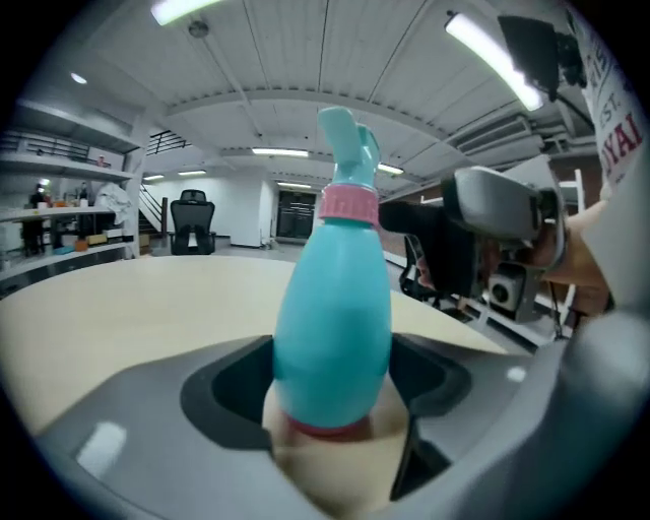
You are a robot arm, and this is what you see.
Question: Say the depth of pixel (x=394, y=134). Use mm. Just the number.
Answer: 2235

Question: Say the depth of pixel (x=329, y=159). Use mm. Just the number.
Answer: 3554

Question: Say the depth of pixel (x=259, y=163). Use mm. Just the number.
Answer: 4107

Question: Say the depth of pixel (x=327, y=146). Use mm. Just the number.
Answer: 3103

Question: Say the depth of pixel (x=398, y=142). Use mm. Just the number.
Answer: 2468

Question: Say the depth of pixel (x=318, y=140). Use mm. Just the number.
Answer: 2866

